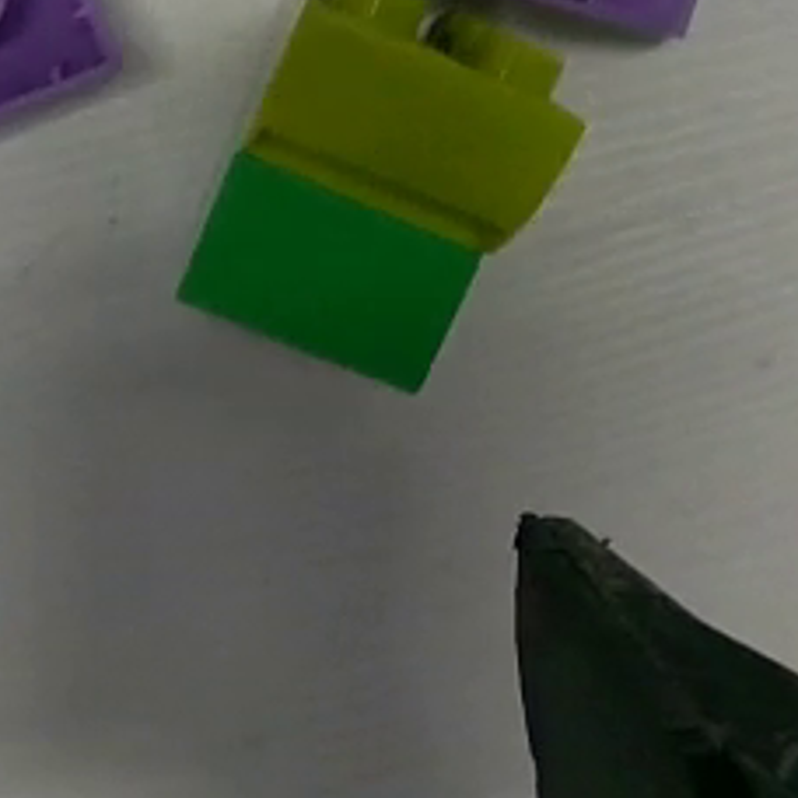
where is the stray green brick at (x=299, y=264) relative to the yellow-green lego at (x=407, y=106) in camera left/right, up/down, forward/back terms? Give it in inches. left: 0.4 in, down: 0.6 in, forward: 0.7 in
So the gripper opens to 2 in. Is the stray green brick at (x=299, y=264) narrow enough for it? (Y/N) Y
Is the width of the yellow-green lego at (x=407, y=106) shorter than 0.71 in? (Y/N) N
